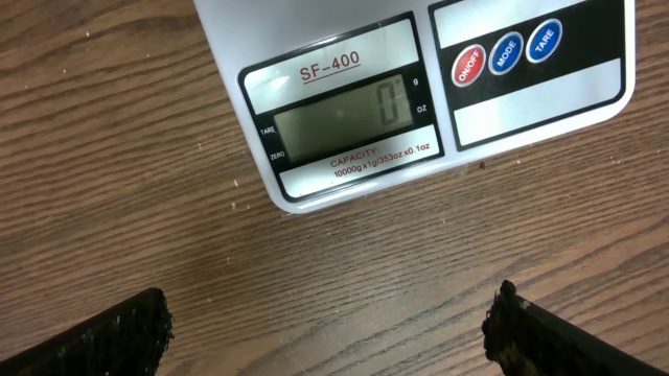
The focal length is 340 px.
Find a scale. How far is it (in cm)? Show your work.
Position in the image: (389, 89)
Opposite edges: (234, 106), (623, 106)
Size in pixels = 623 − 234 = 389 px
Actual size ≈ 15.3 cm
Depth = focal length × actual size ÷ size in pixels = 340 × 15.3 ÷ 389 = 13.4 cm
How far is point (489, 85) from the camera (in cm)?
13.0
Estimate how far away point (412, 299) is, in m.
0.168
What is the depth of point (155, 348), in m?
0.089
